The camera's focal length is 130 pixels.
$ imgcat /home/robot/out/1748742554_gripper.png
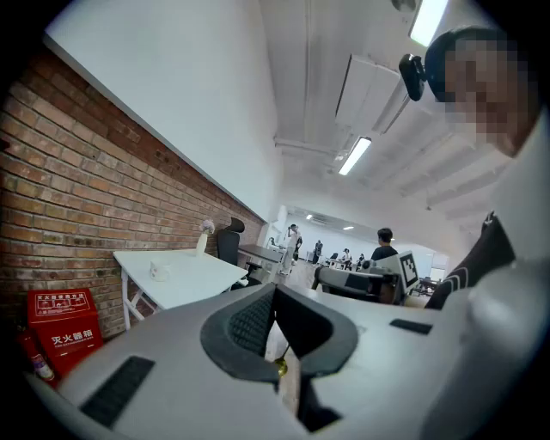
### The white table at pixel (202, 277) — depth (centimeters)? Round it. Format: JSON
{"answer_cm": 73}

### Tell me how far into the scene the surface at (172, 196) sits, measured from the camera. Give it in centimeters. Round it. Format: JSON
{"answer_cm": 82}

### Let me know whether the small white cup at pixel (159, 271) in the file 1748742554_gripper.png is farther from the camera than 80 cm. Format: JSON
{"answer": false}

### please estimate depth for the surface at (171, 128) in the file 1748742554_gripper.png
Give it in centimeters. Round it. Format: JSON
{"answer_cm": 52}

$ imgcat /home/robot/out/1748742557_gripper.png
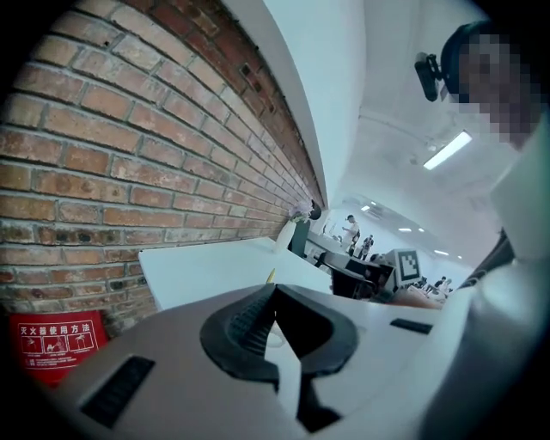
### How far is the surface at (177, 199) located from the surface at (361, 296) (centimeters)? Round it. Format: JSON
{"answer_cm": 53}

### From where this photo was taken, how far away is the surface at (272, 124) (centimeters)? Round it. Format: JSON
{"answer_cm": 51}

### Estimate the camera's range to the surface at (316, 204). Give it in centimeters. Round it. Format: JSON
{"answer_cm": 127}

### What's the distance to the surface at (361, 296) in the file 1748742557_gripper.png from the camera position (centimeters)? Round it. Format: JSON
{"answer_cm": 22}

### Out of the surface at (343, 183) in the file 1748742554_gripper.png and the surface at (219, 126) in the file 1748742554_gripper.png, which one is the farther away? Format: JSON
{"answer": "surface at (343, 183) in the file 1748742554_gripper.png"}

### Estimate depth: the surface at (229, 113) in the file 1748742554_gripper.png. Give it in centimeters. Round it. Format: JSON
{"answer_cm": 93}

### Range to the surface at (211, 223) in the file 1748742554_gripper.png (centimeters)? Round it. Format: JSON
{"answer_cm": 102}

